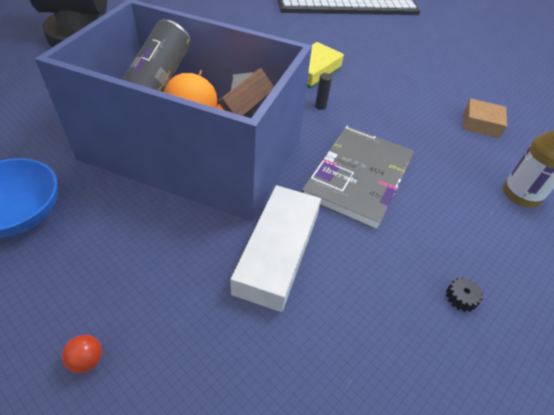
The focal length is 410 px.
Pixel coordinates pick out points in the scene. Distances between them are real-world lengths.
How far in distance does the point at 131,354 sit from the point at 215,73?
1.437 ft

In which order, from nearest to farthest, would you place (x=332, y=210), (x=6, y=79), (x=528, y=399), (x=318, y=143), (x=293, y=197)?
1. (x=528, y=399)
2. (x=293, y=197)
3. (x=332, y=210)
4. (x=318, y=143)
5. (x=6, y=79)

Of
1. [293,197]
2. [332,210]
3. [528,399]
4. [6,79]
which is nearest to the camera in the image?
[528,399]

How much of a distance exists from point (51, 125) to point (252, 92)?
0.376 m

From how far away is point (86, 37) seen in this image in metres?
0.571

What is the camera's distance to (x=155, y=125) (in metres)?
0.519

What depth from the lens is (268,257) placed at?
19.79 inches

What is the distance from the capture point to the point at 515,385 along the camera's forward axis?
1.507 ft

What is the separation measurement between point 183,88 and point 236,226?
0.200 metres

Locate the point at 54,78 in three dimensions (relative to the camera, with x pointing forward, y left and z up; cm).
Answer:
(52.8, 28.4, 16.5)

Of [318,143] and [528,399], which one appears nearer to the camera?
[528,399]

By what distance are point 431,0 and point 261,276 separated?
1013mm

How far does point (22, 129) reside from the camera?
682 mm

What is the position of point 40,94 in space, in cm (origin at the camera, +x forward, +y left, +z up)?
(74.5, 42.6, 20.3)

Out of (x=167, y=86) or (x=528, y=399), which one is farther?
(x=167, y=86)

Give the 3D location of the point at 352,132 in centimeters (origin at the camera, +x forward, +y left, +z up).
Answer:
(70.5, -12.9, 12.8)

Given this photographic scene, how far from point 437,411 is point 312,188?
32.3 cm

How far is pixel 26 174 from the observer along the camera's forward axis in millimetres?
585

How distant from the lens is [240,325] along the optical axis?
0.484m

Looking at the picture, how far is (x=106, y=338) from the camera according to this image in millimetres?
464

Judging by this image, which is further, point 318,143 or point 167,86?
point 318,143

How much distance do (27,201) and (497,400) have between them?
63.9 cm

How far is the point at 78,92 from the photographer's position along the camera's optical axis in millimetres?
530
